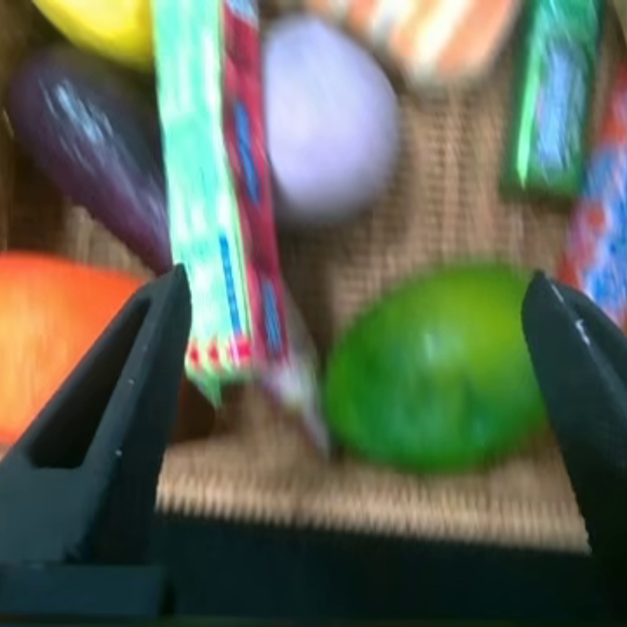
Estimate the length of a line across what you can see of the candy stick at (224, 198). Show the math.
True size ≈ 3.2 cm
Edges: (168, 203), (272, 194)
Apparent size = √((272 - 168)² + (203 - 194)²) = 104 px
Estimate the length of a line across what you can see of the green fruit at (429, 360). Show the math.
True size ≈ 6.2 cm
Edges: (422, 273), (439, 472)
Apparent size = √((439 - 422)² + (472 - 273)²) = 200 px
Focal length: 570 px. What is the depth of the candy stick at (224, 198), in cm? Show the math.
Depth = focal length × true size / apparent size = 570 × 3.2 / 104 = 17.5 cm
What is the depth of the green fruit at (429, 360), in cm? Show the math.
Depth = focal length × true size / apparent size = 570 × 6.2 / 200 = 17.7 cm
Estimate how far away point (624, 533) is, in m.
0.088
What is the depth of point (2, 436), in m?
0.163
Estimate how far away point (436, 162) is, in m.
0.229
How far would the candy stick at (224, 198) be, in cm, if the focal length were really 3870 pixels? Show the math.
Depth = focal length × true size / apparent size = 3870 × 3.2 / 104 = 119.1 cm
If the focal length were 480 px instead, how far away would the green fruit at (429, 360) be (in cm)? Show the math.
Depth = focal length × true size / apparent size = 480 × 6.2 / 200 = 14.9 cm
